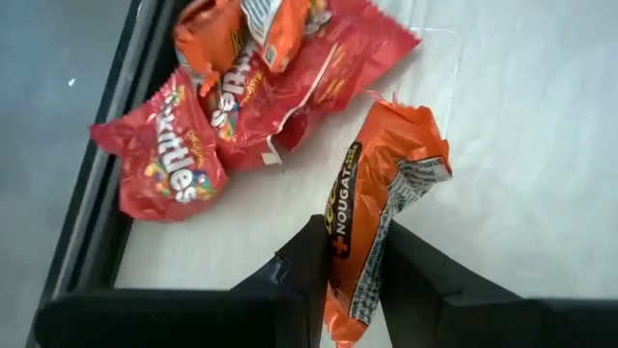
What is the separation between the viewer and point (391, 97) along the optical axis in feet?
0.493

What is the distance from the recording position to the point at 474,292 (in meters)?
0.058

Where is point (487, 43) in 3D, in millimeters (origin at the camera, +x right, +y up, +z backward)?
(80, 61, -141)

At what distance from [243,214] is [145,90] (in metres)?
0.094

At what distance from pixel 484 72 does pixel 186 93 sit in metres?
0.142

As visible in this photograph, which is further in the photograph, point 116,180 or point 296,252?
point 116,180

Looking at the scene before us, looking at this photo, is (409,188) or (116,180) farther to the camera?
(116,180)

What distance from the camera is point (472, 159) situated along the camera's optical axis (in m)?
0.135

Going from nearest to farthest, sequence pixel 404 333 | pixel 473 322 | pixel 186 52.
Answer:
1. pixel 473 322
2. pixel 404 333
3. pixel 186 52

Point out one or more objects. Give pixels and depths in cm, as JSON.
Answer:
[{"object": "orange nougat candy", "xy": [380, 184], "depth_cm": 8.3}]

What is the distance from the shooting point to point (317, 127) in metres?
0.159

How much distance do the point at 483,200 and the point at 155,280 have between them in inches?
6.80

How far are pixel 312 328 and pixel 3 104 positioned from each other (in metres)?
0.613

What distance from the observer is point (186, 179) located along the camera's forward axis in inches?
6.03

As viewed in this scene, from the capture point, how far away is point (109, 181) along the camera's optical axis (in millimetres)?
178

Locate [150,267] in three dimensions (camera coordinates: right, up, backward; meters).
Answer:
(-0.093, -0.051, -0.178)

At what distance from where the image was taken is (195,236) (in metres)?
0.172

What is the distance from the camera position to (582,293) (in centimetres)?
11.5
